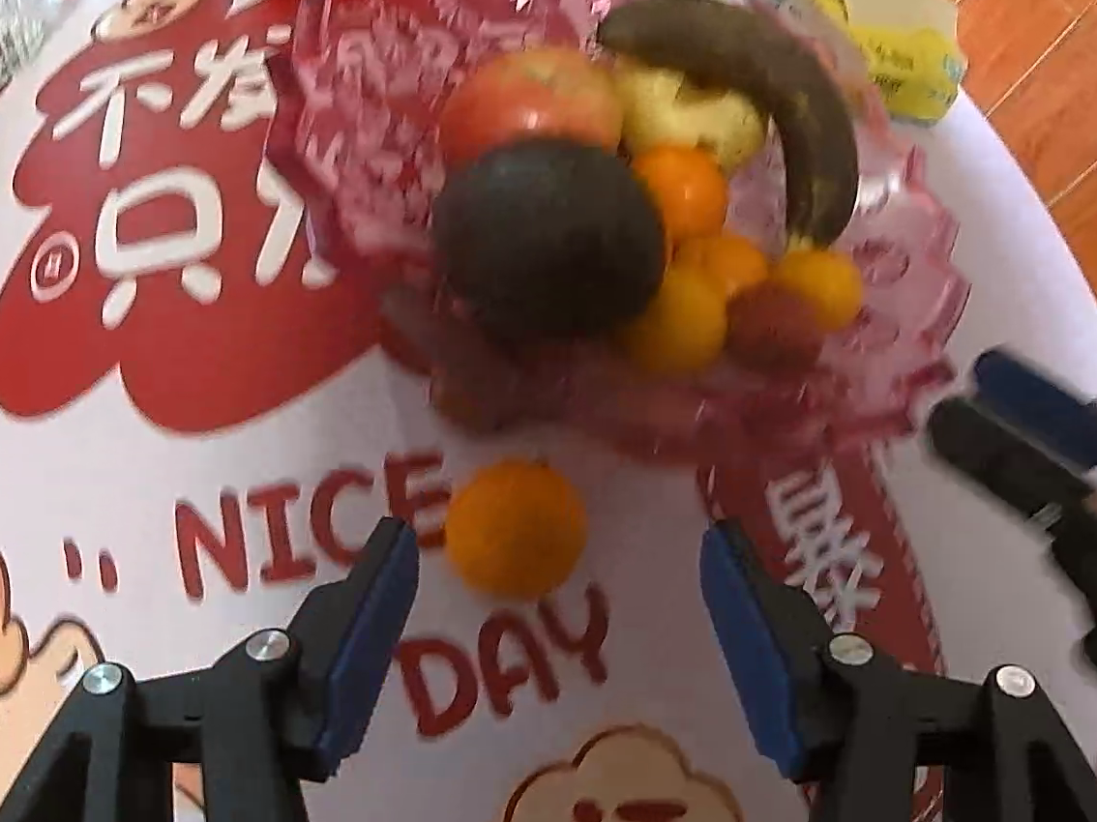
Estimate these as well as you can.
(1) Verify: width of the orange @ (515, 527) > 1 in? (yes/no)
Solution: yes
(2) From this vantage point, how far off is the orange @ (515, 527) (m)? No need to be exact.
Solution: 0.15 m
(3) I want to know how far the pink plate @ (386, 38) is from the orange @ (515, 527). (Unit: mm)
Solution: 187 mm
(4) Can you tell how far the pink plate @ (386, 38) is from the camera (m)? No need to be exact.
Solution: 0.20 m
